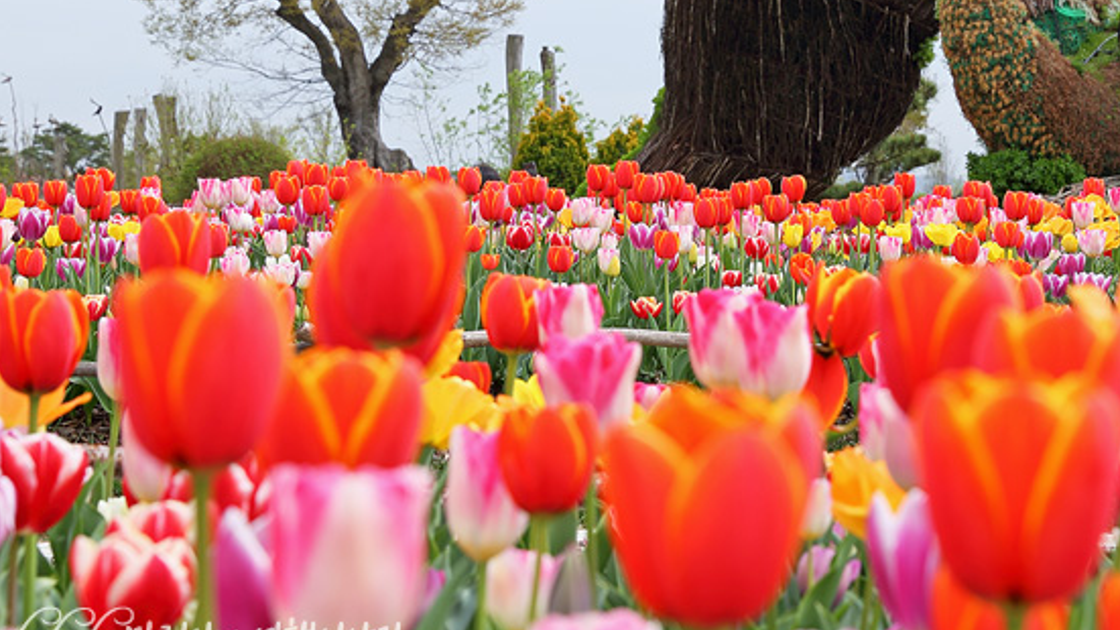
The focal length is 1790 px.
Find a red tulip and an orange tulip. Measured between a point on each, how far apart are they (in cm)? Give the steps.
Red tulip: at (200, 364), depth: about 57.0 cm
Orange tulip: at (1019, 478), depth: about 54.5 cm
Offset in the image plane: about 25.8 cm
Depth offset = 57.0 - 54.5 = 2.5 cm
Total distance = sqrt(offset in the image plane^2 + depth offset^2) = sqrt(25.8^2 + 2.5^2) = 25.9 cm
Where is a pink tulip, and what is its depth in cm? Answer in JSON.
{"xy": [348, 559], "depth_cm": 54.8}
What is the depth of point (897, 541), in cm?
59.8
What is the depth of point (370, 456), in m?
0.575
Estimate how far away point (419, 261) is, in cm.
60.5
